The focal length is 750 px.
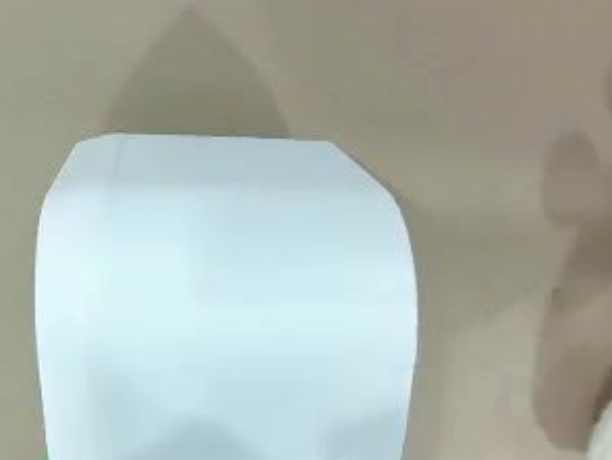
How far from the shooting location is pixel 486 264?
17.1cm

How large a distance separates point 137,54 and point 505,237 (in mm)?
90

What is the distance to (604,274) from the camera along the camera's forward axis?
17.7cm

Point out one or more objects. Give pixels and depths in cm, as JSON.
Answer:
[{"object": "clock", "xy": [225, 369], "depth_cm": 8.3}]

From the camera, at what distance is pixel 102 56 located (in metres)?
0.143

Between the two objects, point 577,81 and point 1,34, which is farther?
point 577,81

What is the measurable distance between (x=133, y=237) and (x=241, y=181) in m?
0.017

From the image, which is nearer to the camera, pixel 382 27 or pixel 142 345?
pixel 142 345

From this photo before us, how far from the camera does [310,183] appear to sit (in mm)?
95

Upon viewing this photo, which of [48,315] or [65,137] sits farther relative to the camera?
[65,137]

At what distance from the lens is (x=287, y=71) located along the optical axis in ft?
0.494

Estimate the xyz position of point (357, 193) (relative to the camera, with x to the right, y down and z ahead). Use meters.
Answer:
(0.007, -0.005, 0.094)

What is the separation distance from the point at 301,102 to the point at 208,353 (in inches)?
3.24

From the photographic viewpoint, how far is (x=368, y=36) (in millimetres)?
151

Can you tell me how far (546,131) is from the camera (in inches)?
6.45

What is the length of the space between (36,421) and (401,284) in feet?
0.370

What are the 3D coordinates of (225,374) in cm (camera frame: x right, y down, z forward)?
(-0.9, 1.6, 8.3)

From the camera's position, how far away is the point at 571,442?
191mm
